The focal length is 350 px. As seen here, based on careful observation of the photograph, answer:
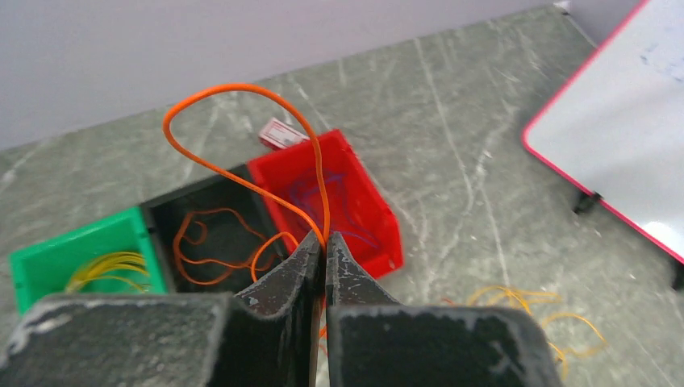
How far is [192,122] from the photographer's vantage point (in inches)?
19.85

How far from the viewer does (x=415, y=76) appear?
58.2 cm

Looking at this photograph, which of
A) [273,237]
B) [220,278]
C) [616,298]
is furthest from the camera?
[616,298]

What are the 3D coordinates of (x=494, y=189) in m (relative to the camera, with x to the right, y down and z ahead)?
(0.224, -0.008, 0.506)

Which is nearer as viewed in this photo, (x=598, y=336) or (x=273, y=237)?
(x=273, y=237)

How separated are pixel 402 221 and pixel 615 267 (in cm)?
30.1

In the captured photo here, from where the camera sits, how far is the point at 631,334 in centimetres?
43.8

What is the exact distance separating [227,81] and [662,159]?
2.012ft

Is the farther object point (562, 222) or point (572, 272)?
point (562, 222)

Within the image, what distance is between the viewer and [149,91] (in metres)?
0.483

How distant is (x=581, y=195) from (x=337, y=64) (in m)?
0.430

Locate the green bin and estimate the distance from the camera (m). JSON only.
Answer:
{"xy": [72, 240], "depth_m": 0.344}

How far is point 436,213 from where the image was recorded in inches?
18.97

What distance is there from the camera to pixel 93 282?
0.383m

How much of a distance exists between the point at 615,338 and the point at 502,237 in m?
0.180

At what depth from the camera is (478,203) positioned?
0.494 meters

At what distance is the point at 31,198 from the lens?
1.432ft

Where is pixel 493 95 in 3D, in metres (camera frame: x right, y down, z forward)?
(0.255, -0.168, 0.581)
